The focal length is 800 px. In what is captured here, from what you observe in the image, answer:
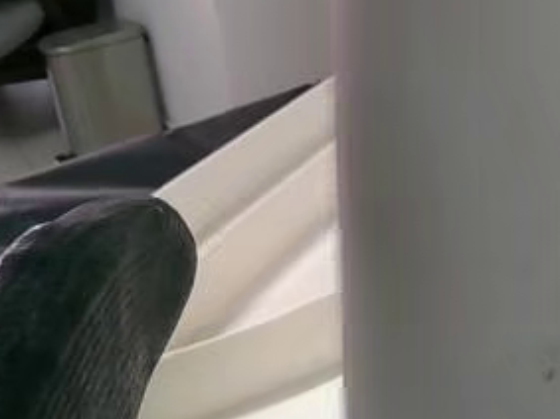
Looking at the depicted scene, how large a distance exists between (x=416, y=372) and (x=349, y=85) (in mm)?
27

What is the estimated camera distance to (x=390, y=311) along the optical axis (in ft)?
0.23

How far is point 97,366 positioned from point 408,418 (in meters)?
0.03

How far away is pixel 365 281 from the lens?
7.2 cm

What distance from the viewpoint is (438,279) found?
67 millimetres

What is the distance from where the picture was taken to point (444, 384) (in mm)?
72

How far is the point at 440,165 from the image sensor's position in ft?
0.20

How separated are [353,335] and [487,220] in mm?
20

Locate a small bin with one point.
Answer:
[105, 85]

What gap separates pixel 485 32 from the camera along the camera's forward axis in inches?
2.21

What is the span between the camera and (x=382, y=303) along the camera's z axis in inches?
2.81

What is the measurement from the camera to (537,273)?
0.213ft

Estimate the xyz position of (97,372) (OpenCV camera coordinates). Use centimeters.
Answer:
(-1.6, 1.4, 7.4)

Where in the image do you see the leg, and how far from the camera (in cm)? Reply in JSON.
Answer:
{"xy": [513, 89], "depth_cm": 5.8}

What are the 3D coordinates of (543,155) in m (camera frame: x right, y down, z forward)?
(0.020, -0.004, 0.060)
